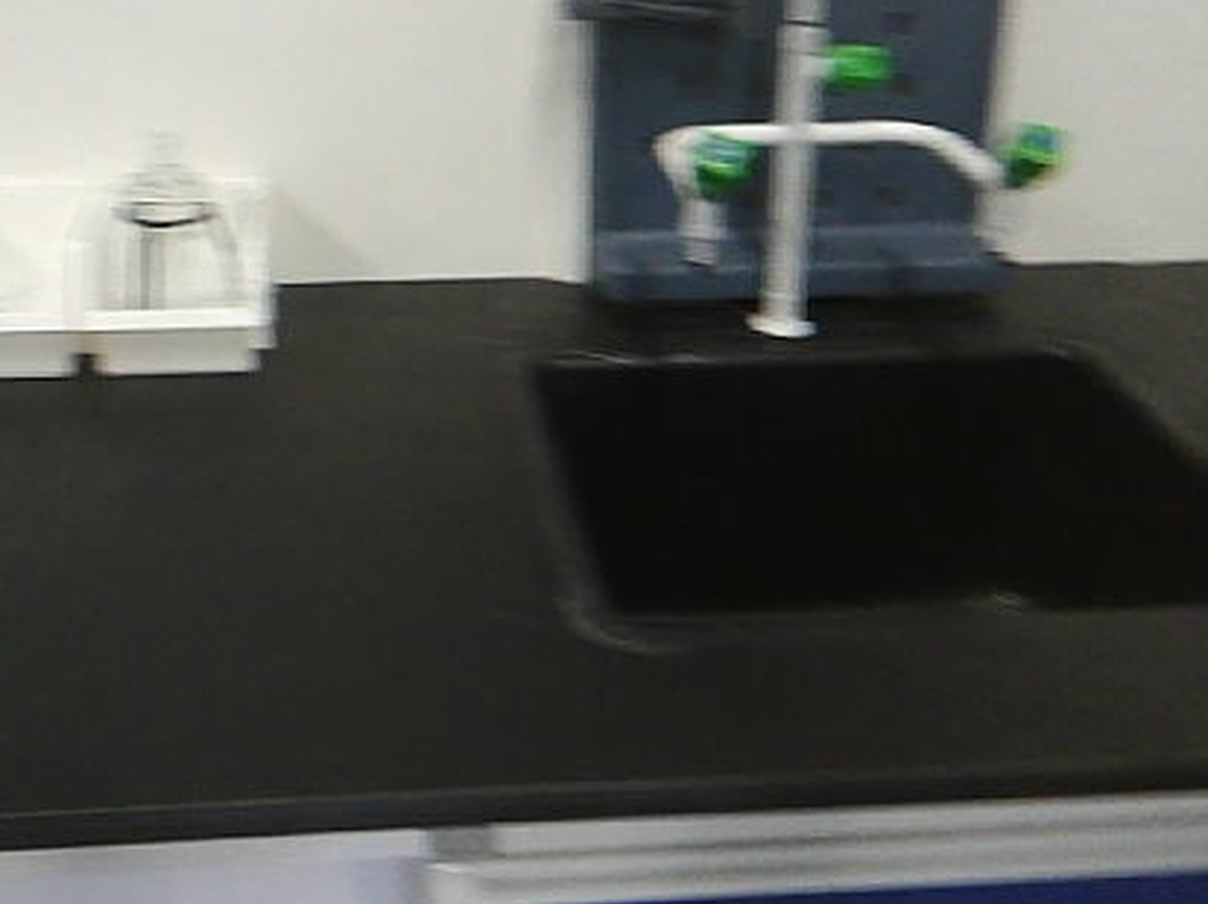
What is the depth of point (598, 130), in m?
1.39
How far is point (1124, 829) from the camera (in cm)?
91.0
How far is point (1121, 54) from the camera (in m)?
1.45
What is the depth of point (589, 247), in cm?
140.3
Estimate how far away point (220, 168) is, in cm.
139.4
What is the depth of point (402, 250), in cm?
145.6
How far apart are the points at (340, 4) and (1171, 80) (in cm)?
84.5
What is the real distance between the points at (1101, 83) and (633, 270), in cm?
53.6
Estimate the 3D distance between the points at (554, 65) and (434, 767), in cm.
77.9
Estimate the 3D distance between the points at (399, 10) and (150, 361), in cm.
41.2
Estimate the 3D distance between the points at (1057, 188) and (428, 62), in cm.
68.1
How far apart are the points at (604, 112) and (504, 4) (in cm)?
13.9
